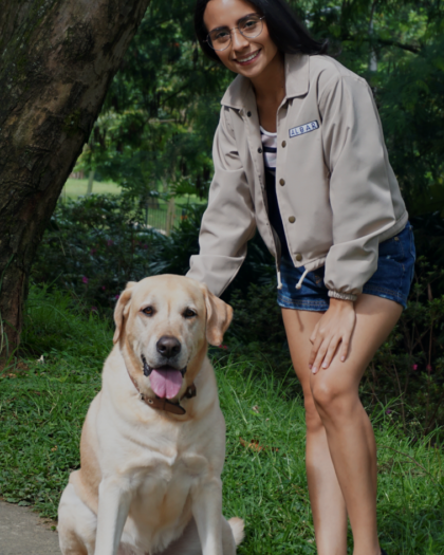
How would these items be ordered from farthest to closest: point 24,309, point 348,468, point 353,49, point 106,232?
point 106,232
point 353,49
point 24,309
point 348,468

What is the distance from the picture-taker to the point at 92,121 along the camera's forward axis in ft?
19.2

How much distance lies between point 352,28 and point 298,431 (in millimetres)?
5788

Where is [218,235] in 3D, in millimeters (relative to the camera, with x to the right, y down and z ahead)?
(-15, -168, 3116)

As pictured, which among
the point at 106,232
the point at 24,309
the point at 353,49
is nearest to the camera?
the point at 24,309

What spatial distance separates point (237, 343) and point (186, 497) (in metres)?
4.30

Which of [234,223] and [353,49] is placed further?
[353,49]

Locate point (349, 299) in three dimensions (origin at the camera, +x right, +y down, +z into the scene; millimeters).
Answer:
(431, 76, 2662)

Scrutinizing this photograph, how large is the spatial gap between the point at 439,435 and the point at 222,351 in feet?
7.20

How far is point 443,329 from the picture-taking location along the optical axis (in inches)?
294

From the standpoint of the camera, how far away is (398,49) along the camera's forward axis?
28.0ft

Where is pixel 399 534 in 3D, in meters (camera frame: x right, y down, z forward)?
(0.77, 1.12, 3.42)

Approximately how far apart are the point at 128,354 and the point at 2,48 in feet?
14.8

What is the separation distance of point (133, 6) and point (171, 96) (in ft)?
15.1

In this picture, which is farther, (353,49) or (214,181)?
(353,49)

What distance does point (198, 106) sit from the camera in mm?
9406

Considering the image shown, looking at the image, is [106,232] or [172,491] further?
[106,232]

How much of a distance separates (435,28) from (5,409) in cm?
550

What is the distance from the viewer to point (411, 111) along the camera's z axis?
7.21 metres

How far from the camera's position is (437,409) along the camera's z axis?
542cm

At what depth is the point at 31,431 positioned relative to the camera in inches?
180

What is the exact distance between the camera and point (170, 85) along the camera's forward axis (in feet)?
34.6

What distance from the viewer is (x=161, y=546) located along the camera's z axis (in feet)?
9.50
